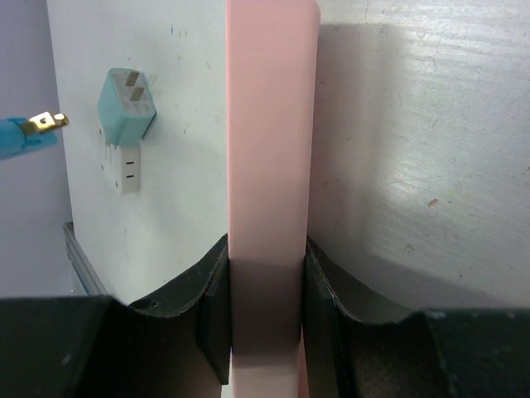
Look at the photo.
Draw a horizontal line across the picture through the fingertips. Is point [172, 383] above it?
no
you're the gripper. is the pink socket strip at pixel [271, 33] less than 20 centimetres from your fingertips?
yes
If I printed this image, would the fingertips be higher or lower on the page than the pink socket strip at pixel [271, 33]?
lower
